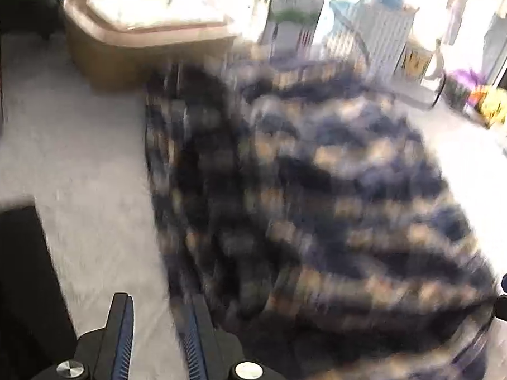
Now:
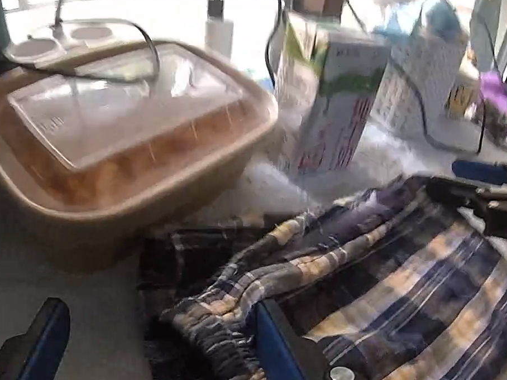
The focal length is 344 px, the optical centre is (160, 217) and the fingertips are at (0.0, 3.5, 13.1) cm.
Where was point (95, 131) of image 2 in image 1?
[133, 16]
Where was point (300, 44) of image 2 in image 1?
out of view
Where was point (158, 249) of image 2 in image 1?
[161, 75]
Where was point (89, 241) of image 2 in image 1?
[123, 66]
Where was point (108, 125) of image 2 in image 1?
[141, 14]
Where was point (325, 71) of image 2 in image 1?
[272, 6]
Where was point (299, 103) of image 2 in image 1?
[258, 27]
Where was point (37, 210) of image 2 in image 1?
[98, 38]
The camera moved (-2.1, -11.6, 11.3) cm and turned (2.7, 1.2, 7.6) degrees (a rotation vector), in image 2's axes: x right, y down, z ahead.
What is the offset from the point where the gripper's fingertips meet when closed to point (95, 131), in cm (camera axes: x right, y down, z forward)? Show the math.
In image 1: (133, 16)
Lens distortion: too large to triangulate
Depth ≈ 15.1 cm
Right of the camera = (x − centre x) × depth / focal length = (95 − 160) × 15.1 / 344 = -2.9 cm
Down from the camera = (y − centre y) × depth / focal length = (131 − 217) × 15.1 / 344 = -3.8 cm
From the fingertips = (right, down, depth) − fingertips = (-2.9, -3.8, 15.1) − (0.0, 3.5, 13.1) = (-2.9, -7.3, 2.0) cm
Between the fingers? no
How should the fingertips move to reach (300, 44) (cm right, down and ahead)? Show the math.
In image 1: out of view, so can't triangulate
Depth ≈ 17.7 cm
Right of the camera ≈ 8.5 cm
Down from the camera ≈ -10.5 cm
From the fingertips = (right, down, depth) − fingertips = (8.5, -10.5, 17.7) − (0.0, 3.5, 13.1) = (8.5, -14.0, 4.6) cm
Between the fingers? no
